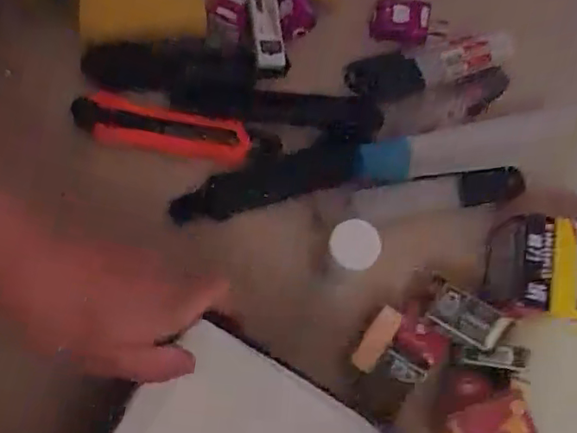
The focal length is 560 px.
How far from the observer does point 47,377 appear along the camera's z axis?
0.318 meters

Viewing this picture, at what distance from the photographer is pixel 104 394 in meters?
0.323

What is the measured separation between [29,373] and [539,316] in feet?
1.062

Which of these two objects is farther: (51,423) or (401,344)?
(401,344)

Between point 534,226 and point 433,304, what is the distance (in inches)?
3.42

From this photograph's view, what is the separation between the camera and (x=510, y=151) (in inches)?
18.58

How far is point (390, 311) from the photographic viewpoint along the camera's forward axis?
1.300 feet

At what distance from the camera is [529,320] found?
1.275 feet

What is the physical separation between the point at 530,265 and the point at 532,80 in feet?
0.426

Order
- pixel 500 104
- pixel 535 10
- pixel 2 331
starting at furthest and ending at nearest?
pixel 500 104 > pixel 535 10 > pixel 2 331

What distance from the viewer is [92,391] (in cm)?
32.3

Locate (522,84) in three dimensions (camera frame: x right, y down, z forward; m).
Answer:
(0.165, -0.094, 0.408)

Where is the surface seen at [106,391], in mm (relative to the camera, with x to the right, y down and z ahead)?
(-106, 101, 323)

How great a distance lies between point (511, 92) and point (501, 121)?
3.3 centimetres

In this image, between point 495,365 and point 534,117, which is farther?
point 534,117

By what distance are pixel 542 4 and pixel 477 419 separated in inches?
10.17

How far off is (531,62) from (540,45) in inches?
0.66

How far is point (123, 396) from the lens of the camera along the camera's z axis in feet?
1.062

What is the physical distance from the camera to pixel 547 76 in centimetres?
39.9

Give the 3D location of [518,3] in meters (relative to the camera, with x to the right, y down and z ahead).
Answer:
(0.133, -0.123, 0.332)

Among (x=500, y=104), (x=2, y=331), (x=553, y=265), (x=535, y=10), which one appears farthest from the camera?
(x=500, y=104)

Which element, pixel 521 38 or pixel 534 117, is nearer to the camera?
pixel 521 38

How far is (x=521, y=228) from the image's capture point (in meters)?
0.398
